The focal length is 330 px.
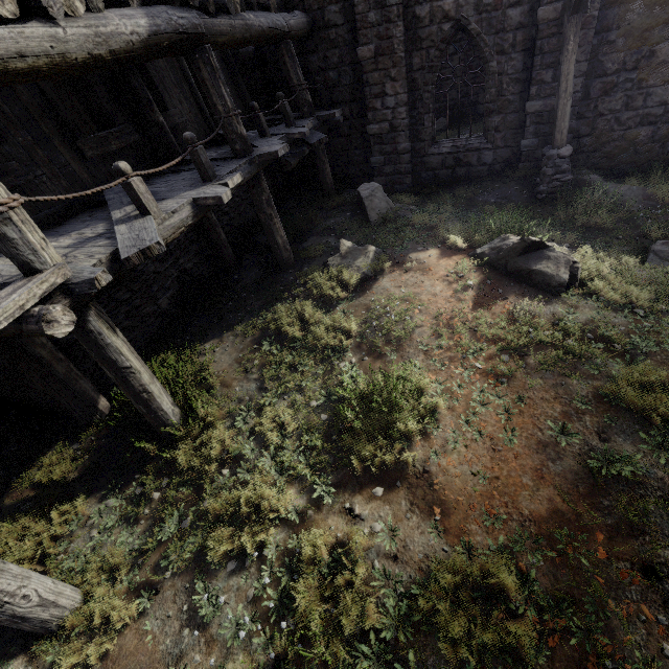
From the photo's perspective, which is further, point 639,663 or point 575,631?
point 575,631

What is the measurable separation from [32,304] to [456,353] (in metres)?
5.28

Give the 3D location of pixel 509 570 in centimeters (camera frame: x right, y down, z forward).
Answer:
(162, 219, 310)

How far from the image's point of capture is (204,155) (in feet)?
18.6

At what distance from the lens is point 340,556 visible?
3.66 metres

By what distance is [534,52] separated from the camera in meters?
8.96

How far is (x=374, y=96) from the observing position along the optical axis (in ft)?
34.4

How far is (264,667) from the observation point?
3186 mm

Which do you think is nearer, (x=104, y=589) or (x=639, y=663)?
(x=639, y=663)

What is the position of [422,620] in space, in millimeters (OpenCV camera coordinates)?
(840, 2718, 3180)

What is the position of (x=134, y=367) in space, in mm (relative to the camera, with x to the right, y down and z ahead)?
(-2665, 438, 4453)

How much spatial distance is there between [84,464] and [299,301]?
469 centimetres

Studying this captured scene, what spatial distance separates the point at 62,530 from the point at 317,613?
3.63 metres

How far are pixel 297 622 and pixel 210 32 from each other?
8.95m

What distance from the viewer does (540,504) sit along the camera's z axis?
3.55 metres

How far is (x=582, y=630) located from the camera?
9.40 ft

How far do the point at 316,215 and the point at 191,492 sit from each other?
800 cm

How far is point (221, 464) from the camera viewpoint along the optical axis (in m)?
4.84

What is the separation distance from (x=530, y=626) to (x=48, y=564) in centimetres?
548

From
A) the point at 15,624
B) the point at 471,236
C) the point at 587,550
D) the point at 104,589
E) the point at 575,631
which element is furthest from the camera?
the point at 471,236

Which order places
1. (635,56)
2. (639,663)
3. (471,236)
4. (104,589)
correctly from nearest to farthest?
(639,663) < (104,589) < (471,236) < (635,56)

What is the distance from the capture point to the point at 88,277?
3.68 meters

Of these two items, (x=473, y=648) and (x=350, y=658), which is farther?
(x=350, y=658)
